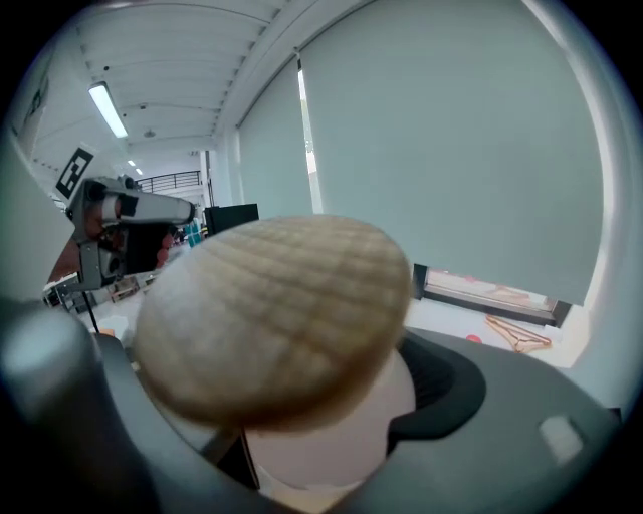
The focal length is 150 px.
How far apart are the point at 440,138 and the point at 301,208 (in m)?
1.167

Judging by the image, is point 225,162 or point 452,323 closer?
point 452,323

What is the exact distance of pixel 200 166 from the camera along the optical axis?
5.655 m

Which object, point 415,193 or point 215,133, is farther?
point 215,133

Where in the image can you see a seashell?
(272,312)

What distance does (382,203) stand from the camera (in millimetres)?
831

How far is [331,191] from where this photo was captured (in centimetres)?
107.7

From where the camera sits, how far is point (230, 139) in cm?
199.0

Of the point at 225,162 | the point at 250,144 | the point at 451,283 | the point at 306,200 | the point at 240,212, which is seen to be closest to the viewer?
the point at 451,283

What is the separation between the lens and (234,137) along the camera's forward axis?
2.018 metres

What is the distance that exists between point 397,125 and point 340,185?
1.707 feet

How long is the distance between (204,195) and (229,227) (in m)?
7.601

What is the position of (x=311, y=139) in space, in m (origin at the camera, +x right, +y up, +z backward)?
(-0.088, 0.930, -1.041)

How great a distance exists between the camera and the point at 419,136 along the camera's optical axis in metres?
0.555

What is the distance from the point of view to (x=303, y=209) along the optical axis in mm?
1363

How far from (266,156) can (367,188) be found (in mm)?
1397

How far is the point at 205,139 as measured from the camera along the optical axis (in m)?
2.345

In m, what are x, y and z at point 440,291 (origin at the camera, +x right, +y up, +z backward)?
(0.724, -0.230, -0.777)
